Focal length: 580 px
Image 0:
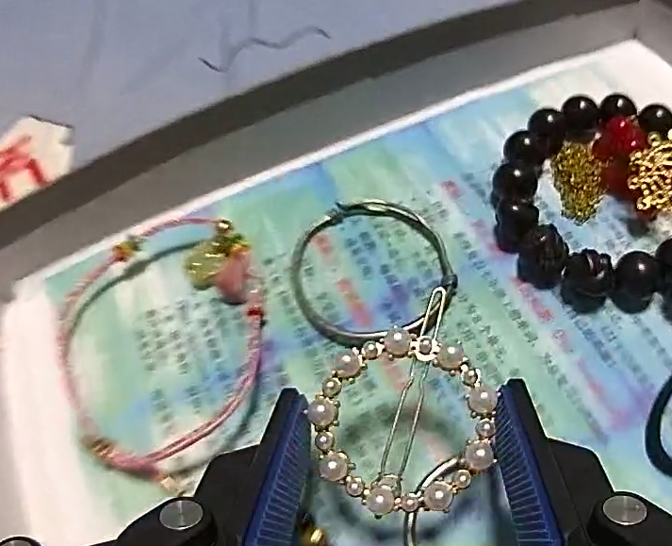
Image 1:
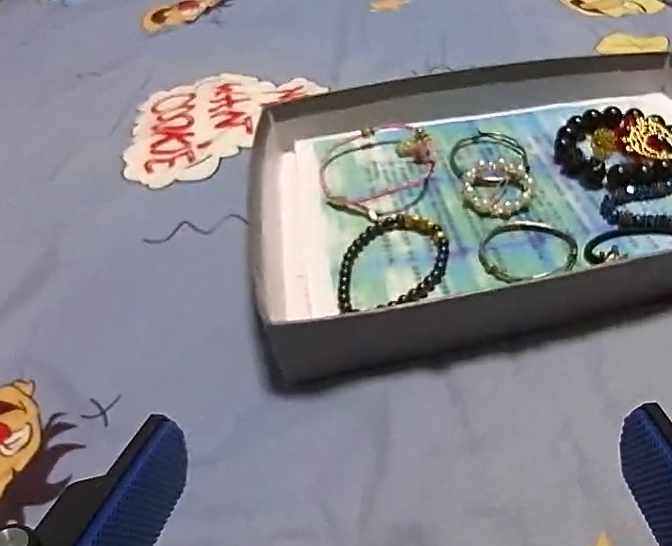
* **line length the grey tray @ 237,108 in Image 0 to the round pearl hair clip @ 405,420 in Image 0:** 11 cm
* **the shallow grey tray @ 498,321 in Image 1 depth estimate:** 23 cm
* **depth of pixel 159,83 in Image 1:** 48 cm
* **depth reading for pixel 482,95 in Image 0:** 20 cm
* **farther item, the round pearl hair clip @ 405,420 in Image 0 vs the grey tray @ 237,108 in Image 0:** The grey tray
